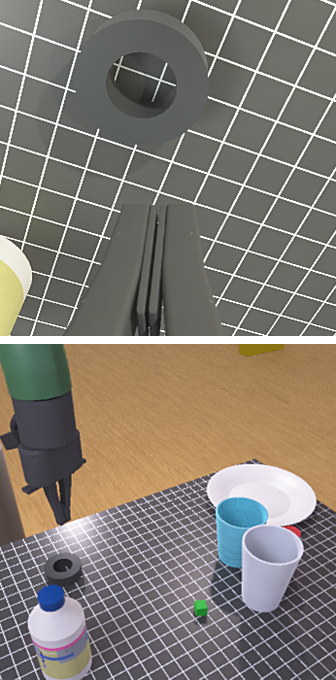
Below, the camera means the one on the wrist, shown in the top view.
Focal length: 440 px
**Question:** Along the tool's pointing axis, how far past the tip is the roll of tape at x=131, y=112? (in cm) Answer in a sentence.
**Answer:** In the gripper's forward direction, the gap from the tips to the roll of tape at x=131, y=112 measures 9.1 centimeters.

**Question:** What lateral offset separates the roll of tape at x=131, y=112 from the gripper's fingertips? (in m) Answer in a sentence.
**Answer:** The horizontal offset in the image from the tool tip to the roll of tape at x=131, y=112 is 0.020 meters left.

